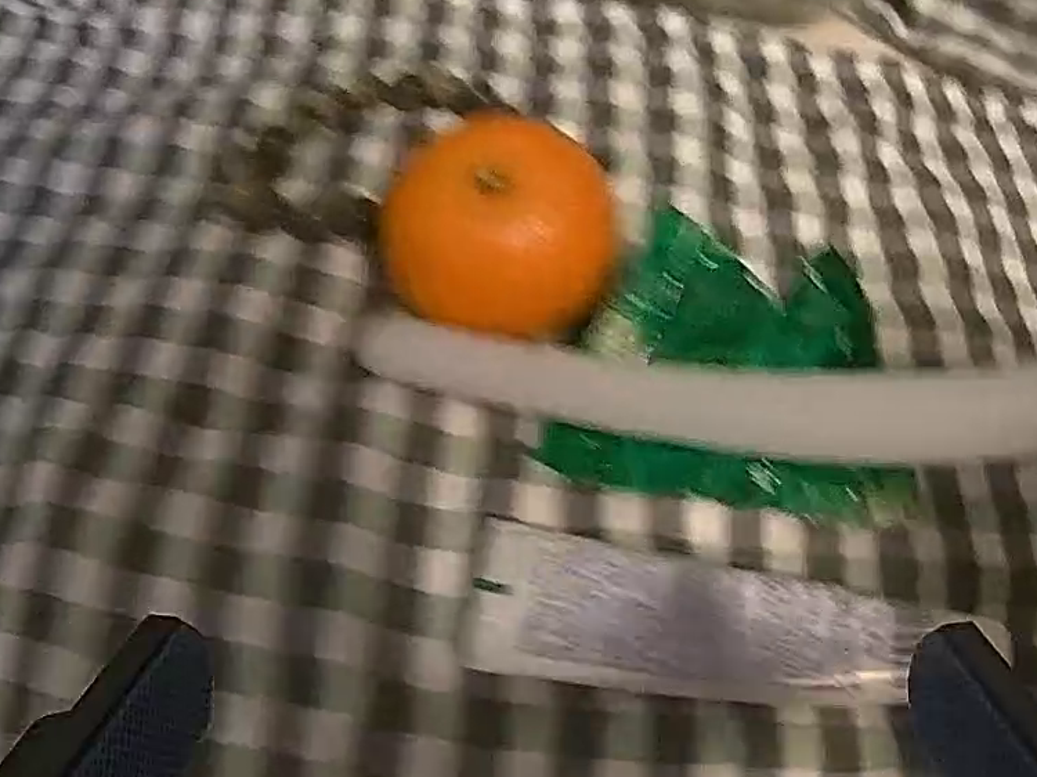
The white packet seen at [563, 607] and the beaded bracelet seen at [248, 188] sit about 14 centimeters from each other.
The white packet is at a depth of 17 centimeters.
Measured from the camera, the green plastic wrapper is 20 centimeters away.
